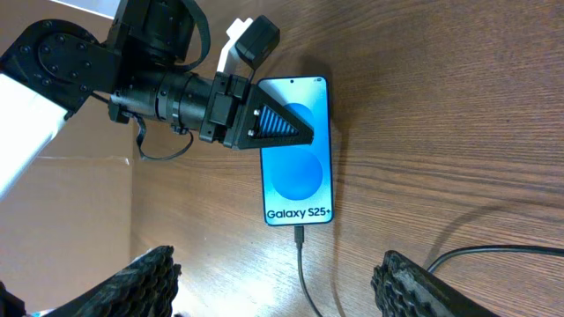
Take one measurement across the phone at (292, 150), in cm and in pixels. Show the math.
True span ≈ 7.1 cm
Edges: (261, 152), (330, 149)
Span in the image = sqrt((330 - 261)^2 + (152 - 149)^2) = 69 px
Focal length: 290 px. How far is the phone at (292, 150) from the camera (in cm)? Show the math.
Distance = focal length * true span / span in the image = 290 * 7.1 / 69 = 29.8 cm
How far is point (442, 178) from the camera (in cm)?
23.6
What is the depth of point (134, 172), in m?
0.86
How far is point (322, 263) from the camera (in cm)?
32.7
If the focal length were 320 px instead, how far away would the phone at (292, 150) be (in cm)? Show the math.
Distance = focal length * true span / span in the image = 320 * 7.1 / 69 = 32.9 cm
